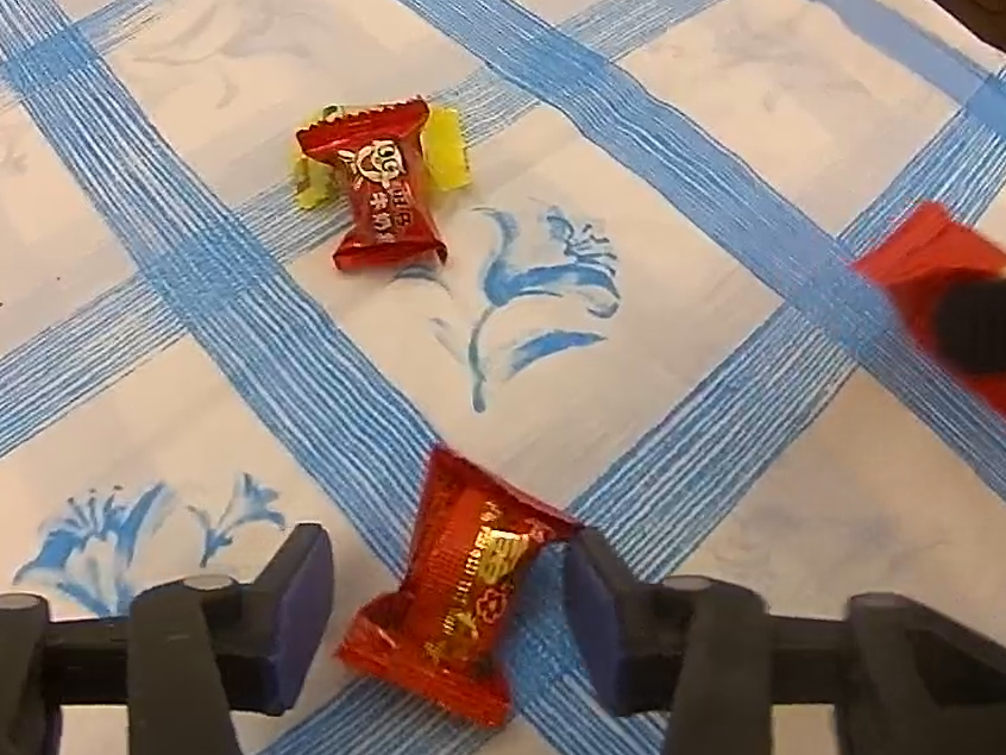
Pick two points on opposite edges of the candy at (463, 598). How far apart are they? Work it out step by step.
True size ≈ 4.2 cm
Endpoints: (417, 694), (516, 489)
Apparent size = √((516 − 417)² + (694 − 489)²) = 228 px
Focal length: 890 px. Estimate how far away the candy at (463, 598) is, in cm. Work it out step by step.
Distance = focal length × true size ÷ apparent size = 890 × 4.2 ÷ 228 = 16.4 cm
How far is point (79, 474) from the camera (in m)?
0.181
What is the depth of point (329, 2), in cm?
27.1
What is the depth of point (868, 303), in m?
0.212
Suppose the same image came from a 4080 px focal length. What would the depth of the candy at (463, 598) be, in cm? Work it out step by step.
Distance = focal length × true size ÷ apparent size = 4080 × 4.2 ÷ 228 = 75.2 cm
